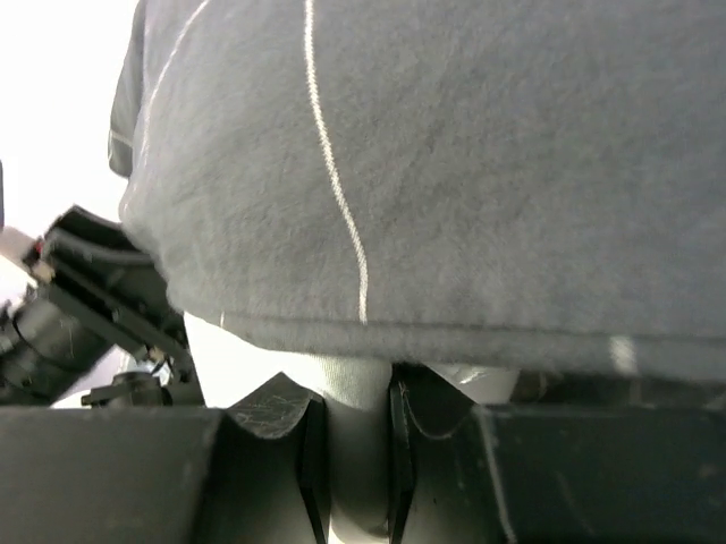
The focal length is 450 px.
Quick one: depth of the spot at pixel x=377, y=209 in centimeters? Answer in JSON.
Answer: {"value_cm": 8.8}
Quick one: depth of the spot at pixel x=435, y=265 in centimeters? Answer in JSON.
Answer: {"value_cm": 8.5}
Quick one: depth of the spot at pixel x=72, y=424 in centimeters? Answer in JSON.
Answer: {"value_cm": 3.6}
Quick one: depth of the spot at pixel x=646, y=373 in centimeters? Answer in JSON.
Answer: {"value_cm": 7.6}
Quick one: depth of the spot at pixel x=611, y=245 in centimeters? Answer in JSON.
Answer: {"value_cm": 7.9}
